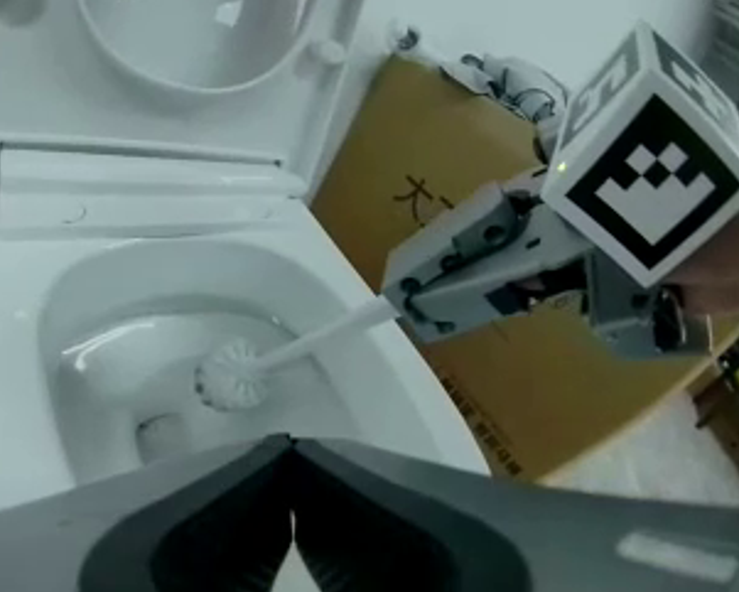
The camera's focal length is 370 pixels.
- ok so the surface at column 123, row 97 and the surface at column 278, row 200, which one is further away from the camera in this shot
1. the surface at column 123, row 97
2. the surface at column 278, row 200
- 2
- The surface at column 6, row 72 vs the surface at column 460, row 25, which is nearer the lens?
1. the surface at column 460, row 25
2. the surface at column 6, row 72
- 2
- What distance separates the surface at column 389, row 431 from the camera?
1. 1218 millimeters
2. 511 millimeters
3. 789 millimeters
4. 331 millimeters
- 4
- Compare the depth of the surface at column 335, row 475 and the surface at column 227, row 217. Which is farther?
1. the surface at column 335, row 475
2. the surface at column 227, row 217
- 2
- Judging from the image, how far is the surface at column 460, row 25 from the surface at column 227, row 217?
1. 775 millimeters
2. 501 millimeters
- 1
